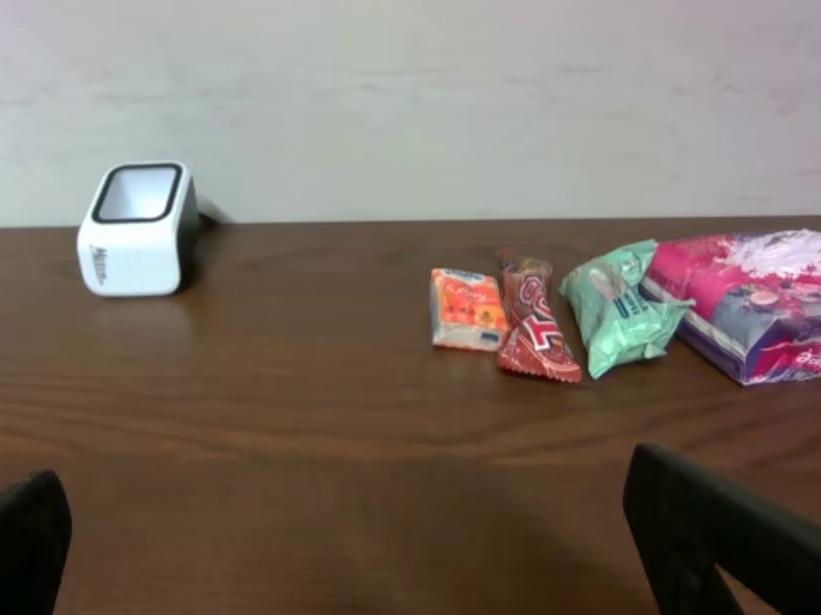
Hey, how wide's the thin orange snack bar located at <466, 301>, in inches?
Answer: 2.0
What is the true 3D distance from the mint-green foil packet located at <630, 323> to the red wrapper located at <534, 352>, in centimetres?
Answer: 6.6
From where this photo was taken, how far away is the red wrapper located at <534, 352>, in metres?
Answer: 0.363
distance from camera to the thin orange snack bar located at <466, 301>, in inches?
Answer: 16.0
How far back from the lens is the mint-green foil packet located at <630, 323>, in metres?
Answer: 0.363
